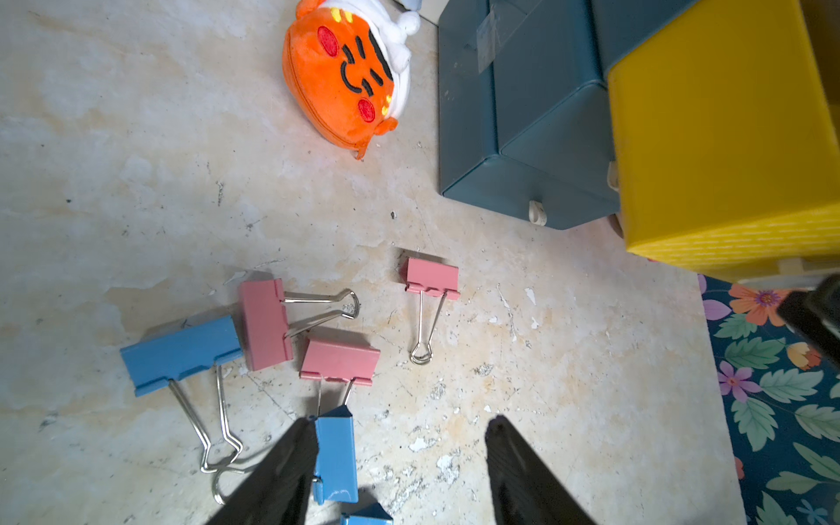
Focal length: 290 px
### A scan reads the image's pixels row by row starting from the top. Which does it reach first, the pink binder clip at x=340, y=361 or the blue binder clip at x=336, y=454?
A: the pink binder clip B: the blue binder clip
A: the pink binder clip

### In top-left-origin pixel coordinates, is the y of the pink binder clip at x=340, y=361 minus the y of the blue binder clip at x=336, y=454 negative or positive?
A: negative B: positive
A: negative

